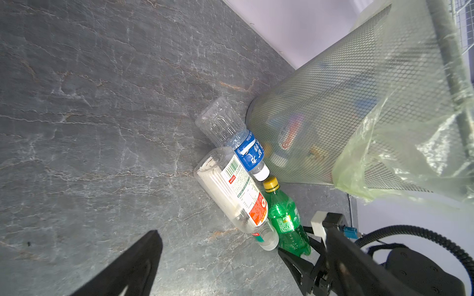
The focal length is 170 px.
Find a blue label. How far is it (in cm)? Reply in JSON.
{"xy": [249, 151], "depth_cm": 27.8}
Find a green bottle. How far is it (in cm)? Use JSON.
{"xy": [284, 216], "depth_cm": 29.9}
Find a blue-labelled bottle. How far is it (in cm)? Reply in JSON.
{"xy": [219, 122], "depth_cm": 25.8}
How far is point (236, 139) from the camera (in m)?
0.270
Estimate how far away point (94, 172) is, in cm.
20.0
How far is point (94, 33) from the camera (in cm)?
22.1
